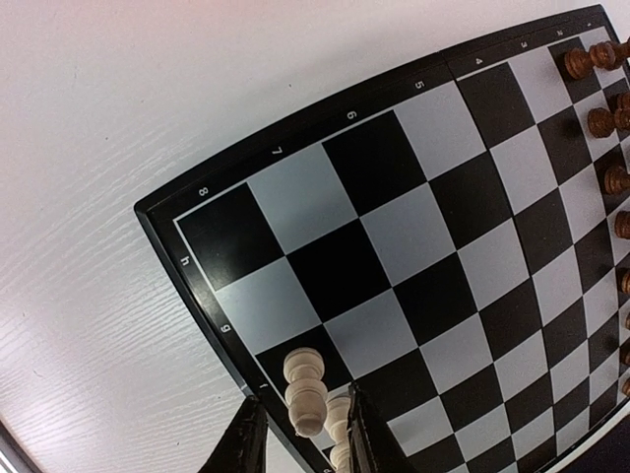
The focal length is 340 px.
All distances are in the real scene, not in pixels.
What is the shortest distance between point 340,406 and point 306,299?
0.052 meters

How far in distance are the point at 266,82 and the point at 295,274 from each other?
0.081 meters

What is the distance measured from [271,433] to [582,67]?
9.60 inches

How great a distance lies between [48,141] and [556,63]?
0.256 metres

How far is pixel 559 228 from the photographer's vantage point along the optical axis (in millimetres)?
133

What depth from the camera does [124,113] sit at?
13.1 cm

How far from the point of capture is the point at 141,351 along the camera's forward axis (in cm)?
14.7

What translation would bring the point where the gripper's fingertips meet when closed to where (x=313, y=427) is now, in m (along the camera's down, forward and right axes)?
(0.008, 0.002, 0.002)

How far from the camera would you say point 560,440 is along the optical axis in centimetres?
15.7

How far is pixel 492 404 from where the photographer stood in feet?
0.477

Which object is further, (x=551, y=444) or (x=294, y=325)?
(x=551, y=444)

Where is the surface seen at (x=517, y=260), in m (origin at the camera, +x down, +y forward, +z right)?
(0.011, 0.134, 0.095)

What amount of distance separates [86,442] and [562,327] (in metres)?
0.289

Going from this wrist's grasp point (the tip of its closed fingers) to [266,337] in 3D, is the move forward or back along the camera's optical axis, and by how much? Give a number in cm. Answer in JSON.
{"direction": "forward", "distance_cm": 4.0}

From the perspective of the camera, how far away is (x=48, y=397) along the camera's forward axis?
0.492 ft

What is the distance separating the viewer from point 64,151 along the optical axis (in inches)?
5.17

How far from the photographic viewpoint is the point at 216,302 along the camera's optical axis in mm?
130

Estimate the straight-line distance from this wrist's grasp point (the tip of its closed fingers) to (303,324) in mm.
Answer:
43

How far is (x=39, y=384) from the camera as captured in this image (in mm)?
148

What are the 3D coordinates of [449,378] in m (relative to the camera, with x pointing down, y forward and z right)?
(0.067, 0.141, 0.067)

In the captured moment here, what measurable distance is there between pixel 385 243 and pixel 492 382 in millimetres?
96

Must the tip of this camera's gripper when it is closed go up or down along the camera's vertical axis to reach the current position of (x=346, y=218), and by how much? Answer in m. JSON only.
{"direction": "up", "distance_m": 0.059}

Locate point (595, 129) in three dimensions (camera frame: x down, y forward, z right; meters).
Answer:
(-0.055, 0.124, 0.147)

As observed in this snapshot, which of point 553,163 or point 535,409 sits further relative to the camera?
point 535,409
